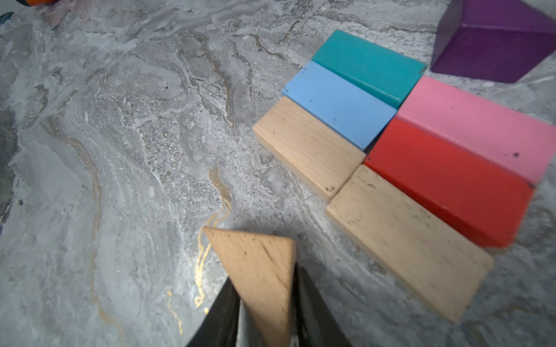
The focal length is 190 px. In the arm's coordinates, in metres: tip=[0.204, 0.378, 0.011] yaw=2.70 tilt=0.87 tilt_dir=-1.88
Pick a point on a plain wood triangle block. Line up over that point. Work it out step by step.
Plain wood triangle block: pixel (261, 270)
Where the gripper would land: (270, 280)
Offset right in the image ≈ -0.001 m
Offset up in the image ≈ 0.005 m
Image right, in the arm's axes = (cos(yaw), sin(yaw)) = (cos(2.70), sin(2.70)) = (-0.904, 0.427)
Image up, in the arm's axes = (-sin(yaw), cos(yaw)) = (-0.427, -0.904)
Move = offset right · image right + offset up · image up = -0.001 · (-0.904, 0.427) + 0.005 · (-0.427, -0.904) = (-0.001, -0.005) m
Goal = tip + move = (0.204, 0.378) + (-0.001, -0.005) = (0.203, 0.373) m
Length of the move = √((-0.001)² + (-0.005)²) = 0.005 m
Lined up before the move (within 0.02 m)? 0.005 < 0.02, so yes
